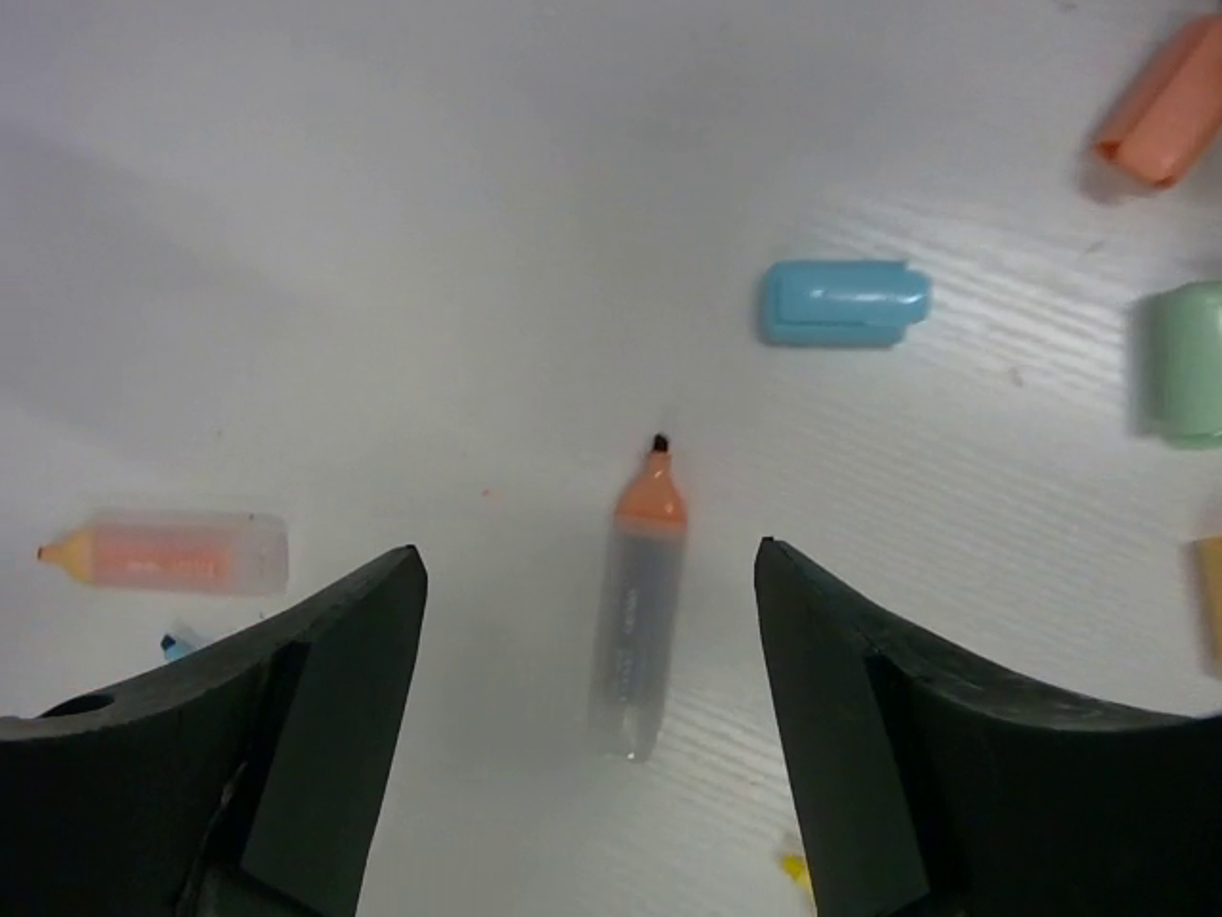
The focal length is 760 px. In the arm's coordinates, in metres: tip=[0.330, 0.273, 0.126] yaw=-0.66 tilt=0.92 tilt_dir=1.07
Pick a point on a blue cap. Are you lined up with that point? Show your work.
Blue cap: at (821, 304)
Spot straight below the gripper: (656, 532)
Gap right in the image ≈ 0.050 m
Gap up in the image ≈ 0.065 m
Image right, in the arm's axes = (cos(yaw), sin(yaw)) = (cos(-0.66), sin(-0.66)) = (0.790, -0.613)
Image up, in the arm's axes = (-sin(yaw), cos(yaw)) = (0.613, 0.790)
Move = gap right × image right + gap up × image up = 0.050 × (0.790, -0.613) + 0.065 × (0.613, 0.790) = (0.079, 0.021) m
New position = tip + move = (0.330, 0.273) + (0.079, 0.021) = (0.409, 0.294) m
Length of the move = √(0.079² + 0.021²) = 0.082 m
Lined up (within 0.02 m)? 0.082 ≥ 0.02, so no
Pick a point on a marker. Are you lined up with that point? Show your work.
Marker: at (652, 514)
Spot straight below the gripper: (656, 532)
Gap right in the image ≈ -0.001 m
Gap up in the image ≈ 0.006 m
Image right, in the arm's axes = (cos(yaw), sin(yaw)) = (cos(-0.66), sin(-0.66)) = (0.790, -0.613)
Image up, in the arm's axes = (-sin(yaw), cos(yaw)) = (0.613, 0.790)
Move = gap right × image right + gap up × image up = -0.001 × (0.790, -0.613) + 0.006 × (0.613, 0.790) = (0.003, 0.005) m
New position = tip + move = (0.330, 0.273) + (0.003, 0.005) = (0.333, 0.278) m
Length of the move = √(0.003² + 0.005²) = 0.006 m
Lined up (within 0.02 m)? 0.006 < 0.02, so yes
